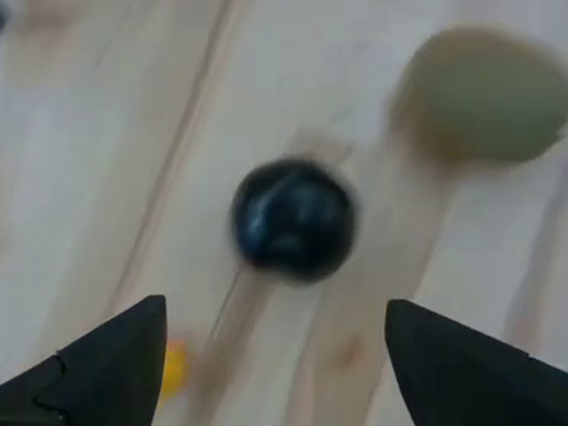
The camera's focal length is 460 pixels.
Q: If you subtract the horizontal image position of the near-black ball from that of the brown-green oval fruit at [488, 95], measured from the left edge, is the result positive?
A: yes
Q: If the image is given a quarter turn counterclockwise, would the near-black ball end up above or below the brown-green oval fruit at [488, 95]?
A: below
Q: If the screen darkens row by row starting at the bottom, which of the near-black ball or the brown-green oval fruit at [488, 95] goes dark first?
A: the near-black ball
